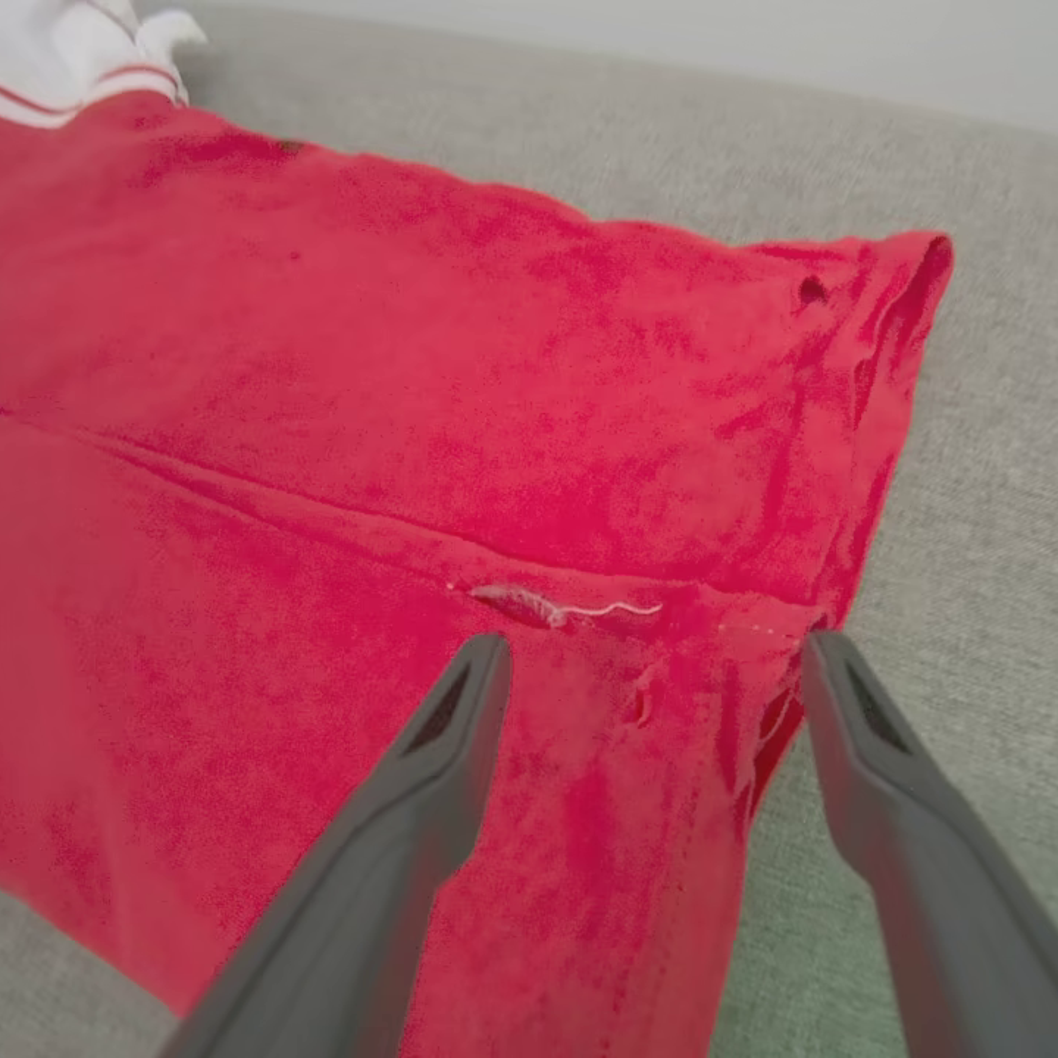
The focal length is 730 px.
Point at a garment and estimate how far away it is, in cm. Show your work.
Position in the image: (322, 413)
Opposite edges: (143, 983), (375, 157)
Apparent span = √((375 − 143)² + (983 − 157)²) = 858 px
True span ≈ 22.6 cm
Distance = focal length × true span ÷ apparent span = 730 × 22.6 ÷ 858 = 19.2 cm
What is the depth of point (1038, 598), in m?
0.164
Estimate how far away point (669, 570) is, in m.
0.164
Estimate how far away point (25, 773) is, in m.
0.154
